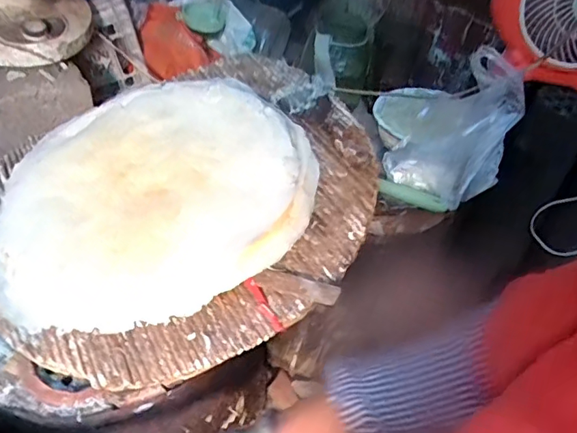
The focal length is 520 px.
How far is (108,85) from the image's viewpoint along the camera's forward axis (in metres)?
1.097

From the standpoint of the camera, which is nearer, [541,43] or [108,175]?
[108,175]

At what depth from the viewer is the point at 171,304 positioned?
22.22 inches

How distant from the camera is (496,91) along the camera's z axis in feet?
2.172

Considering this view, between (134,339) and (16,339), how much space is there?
13.4cm

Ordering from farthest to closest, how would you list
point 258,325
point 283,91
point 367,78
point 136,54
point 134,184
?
point 136,54 > point 367,78 > point 283,91 > point 134,184 > point 258,325

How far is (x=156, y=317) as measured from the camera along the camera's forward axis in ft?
1.834

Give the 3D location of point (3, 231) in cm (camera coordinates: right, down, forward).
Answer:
(-33.7, 1.8, 62.3)

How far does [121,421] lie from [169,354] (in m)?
0.086

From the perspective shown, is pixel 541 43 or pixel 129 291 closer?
pixel 129 291

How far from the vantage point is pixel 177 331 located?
54.8 cm

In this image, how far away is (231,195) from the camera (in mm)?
624

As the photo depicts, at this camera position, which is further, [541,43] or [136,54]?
[136,54]

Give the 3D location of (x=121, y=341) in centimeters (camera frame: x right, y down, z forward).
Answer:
(-17.5, 13.1, 54.6)

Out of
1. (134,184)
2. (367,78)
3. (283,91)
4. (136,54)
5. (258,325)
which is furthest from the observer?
(136,54)

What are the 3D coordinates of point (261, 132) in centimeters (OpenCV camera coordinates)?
(-3.4, -10.9, 66.6)

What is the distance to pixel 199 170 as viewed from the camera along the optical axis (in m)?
0.652

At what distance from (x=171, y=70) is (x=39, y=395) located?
691 mm

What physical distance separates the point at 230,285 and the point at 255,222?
0.078 metres

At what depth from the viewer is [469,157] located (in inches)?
26.81

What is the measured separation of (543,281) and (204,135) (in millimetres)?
465

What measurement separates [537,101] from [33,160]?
2.435ft

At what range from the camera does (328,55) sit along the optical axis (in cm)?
81.8
